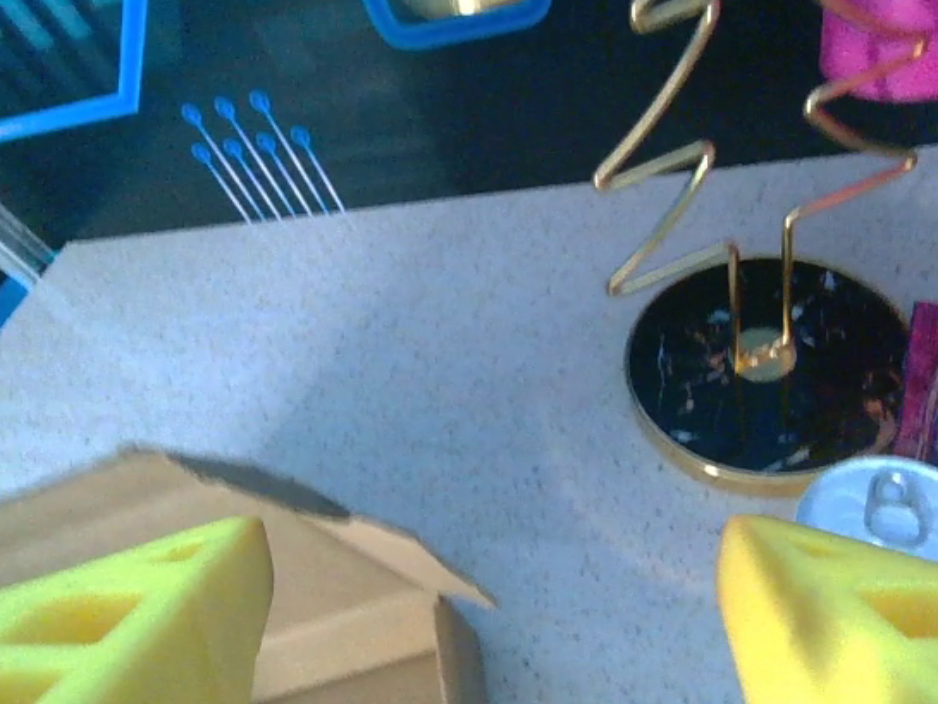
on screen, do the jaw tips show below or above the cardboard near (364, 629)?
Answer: above
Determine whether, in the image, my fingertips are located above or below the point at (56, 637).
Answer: above
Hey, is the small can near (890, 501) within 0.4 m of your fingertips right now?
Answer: yes
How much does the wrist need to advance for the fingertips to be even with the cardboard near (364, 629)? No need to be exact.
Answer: 0.14 m
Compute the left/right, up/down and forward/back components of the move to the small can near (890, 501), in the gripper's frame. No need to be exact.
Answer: right: 0.16 m, then down: 0.12 m, then forward: 0.14 m
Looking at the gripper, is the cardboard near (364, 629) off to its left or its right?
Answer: left
